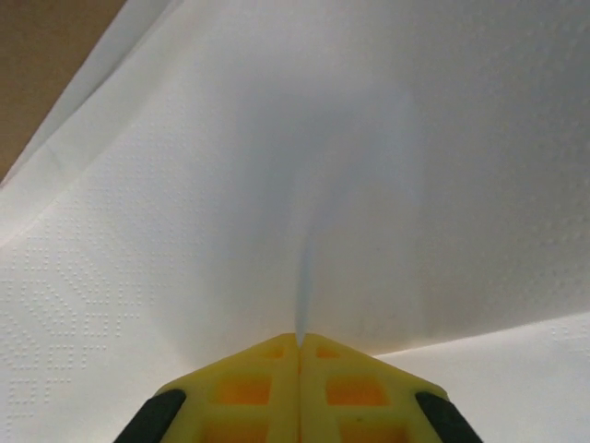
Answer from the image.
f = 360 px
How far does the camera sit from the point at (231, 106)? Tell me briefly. Depth: 8.9cm.
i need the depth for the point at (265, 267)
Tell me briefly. Roughly 10.0cm.
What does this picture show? It shows your closed yellow gripper fingers at folded white embossed paper, with a bit of brown surface in the corner.
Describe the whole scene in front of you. Your yellow gripper fingers are closed together at the bottom of the view, with dark parts on their outer sides. Beyond them, white embossed paper that looks like a napkin or paper towel fills most of the view, with soft folds and shadows. A plain brown surface shows in the top left corner.
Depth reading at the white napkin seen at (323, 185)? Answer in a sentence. Its depth is about 9.7cm.
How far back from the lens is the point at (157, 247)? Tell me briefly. 9.5cm or so.
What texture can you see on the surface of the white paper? Small embossed dots
